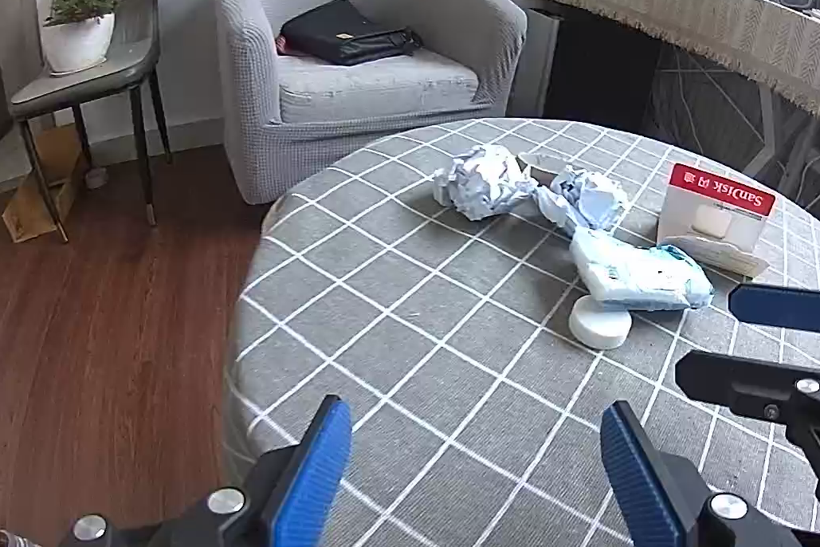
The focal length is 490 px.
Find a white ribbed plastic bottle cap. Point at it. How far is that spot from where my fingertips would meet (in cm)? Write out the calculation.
Where the fingertips would meet: at (471, 409), depth ≈ 13.1 cm
White ribbed plastic bottle cap: at (602, 330), depth ≈ 23.1 cm
Forward = object depth - fingertip depth = 23.1 - 13.1 = 10.0 cm
Right of the fingertips ≈ 6.3 cm
Down from the fingertips ≈ -1.1 cm
Distance = √(forward² + right² + down²) = √(10.0² + 6.3² + (-1.1)²) = 11.9 cm
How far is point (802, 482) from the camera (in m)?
0.177
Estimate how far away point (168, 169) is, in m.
1.340
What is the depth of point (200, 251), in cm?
105.6
